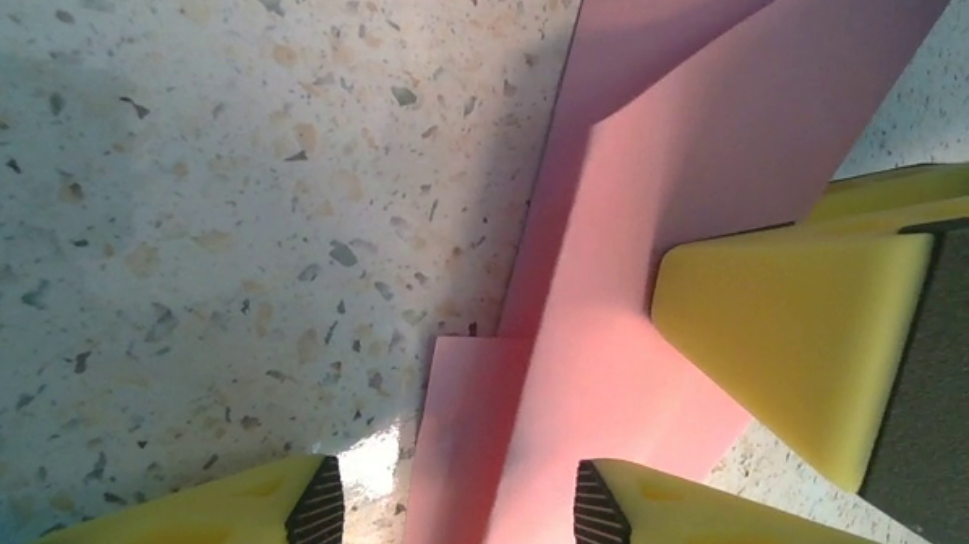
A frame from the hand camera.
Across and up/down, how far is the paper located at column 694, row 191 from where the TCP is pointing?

right: 4 cm, up: 3 cm

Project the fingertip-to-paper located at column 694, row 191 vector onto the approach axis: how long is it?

about 4 cm

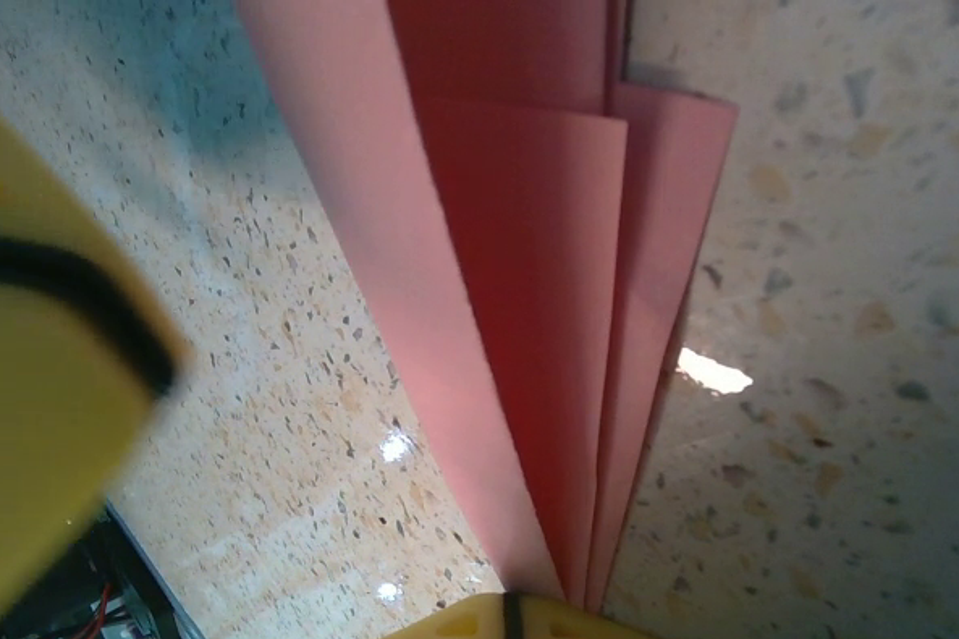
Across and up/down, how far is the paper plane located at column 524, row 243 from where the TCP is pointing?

right: 0 cm, up: 6 cm

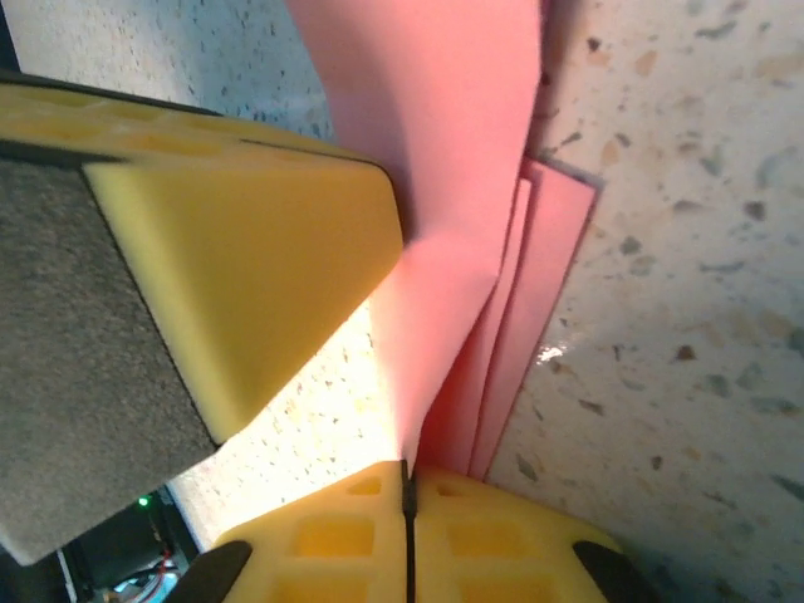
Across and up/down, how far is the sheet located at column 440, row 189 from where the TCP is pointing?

right: 0 cm, up: 6 cm

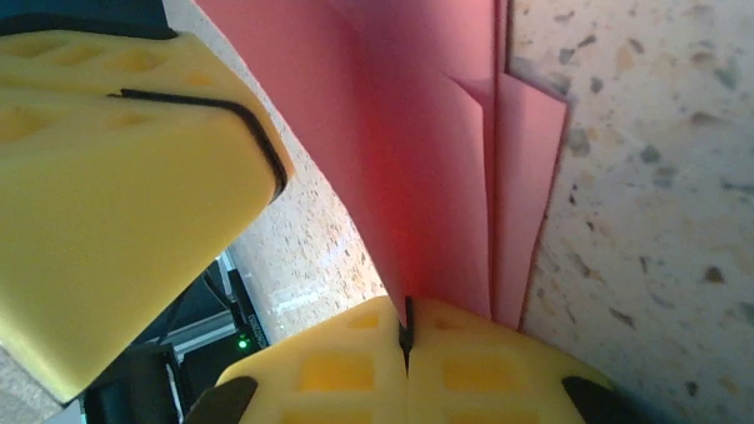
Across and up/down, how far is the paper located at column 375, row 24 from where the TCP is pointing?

left: 1 cm, up: 6 cm

